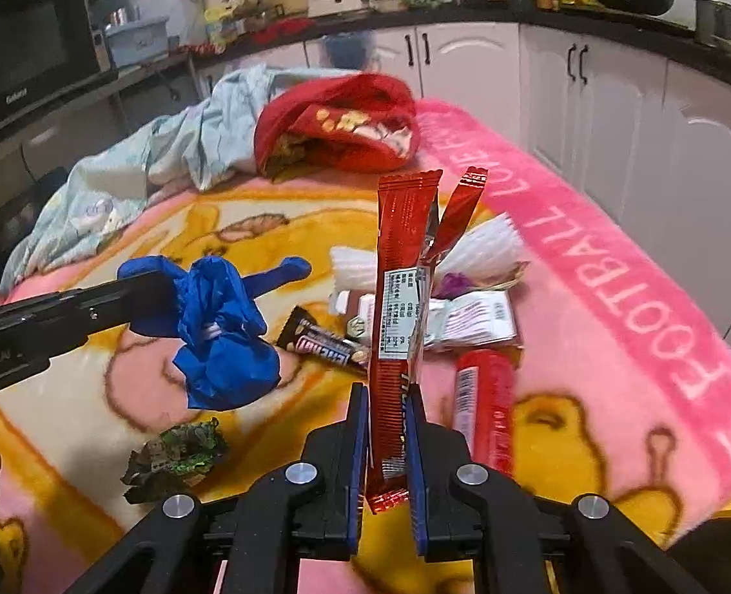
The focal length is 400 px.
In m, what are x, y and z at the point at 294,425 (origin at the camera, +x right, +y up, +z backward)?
(-0.043, -0.078, -0.229)

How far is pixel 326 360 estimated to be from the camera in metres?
0.265

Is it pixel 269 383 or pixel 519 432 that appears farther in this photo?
pixel 519 432

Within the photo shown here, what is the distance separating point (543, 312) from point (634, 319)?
73 millimetres

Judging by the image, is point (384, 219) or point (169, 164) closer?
point (384, 219)

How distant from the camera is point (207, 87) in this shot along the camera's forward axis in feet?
4.236

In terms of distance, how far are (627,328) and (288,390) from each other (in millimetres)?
241

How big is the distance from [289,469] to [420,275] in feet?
0.213

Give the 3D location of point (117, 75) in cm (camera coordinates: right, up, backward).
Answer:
(-66.8, 58.6, -77.8)

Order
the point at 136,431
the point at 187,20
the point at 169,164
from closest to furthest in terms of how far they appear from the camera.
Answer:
1. the point at 136,431
2. the point at 169,164
3. the point at 187,20

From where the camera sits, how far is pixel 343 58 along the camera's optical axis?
4.079 feet

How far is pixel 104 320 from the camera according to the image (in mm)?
134

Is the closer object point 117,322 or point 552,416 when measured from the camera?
point 117,322

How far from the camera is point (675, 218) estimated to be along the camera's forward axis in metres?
0.689

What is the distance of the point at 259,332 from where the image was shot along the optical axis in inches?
6.52

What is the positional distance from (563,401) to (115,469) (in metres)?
0.296

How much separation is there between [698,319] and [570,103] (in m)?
1.112

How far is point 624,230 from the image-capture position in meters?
0.923

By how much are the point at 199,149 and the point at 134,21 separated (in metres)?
0.887

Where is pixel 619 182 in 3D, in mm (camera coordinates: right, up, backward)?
(699, 322, -899)

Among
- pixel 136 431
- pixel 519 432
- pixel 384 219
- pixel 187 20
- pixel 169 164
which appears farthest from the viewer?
pixel 187 20

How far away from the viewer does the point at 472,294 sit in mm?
243

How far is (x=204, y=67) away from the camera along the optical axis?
1.232 metres
